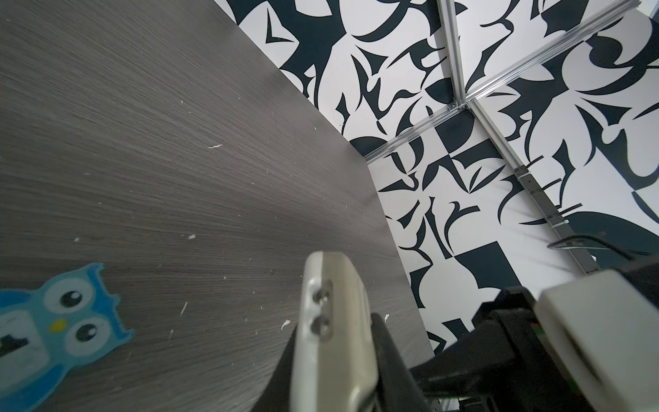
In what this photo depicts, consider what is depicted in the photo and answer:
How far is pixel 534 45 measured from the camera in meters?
0.763

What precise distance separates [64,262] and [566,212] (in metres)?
0.963

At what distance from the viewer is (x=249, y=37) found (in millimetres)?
516

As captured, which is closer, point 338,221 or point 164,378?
point 164,378

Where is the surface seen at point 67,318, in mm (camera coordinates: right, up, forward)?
(-141, -59, 121)

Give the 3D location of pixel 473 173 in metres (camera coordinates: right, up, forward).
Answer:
(0.477, 0.076, 0.807)

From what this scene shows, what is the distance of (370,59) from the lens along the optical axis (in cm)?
65.6

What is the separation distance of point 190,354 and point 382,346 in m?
0.174

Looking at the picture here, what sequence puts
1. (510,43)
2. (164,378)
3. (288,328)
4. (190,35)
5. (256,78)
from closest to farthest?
(164,378) → (288,328) → (190,35) → (256,78) → (510,43)

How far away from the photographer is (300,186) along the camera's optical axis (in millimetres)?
417

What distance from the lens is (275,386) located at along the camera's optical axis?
6.6 cm

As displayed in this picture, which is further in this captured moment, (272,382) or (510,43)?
(510,43)

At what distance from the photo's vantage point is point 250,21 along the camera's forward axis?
495 millimetres

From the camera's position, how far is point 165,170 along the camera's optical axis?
0.216 meters

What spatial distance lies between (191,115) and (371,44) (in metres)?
0.528

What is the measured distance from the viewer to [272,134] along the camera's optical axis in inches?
16.19

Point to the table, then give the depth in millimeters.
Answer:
(142, 142), 209 millimeters

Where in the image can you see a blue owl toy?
(53,321)

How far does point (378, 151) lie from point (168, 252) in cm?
89.1
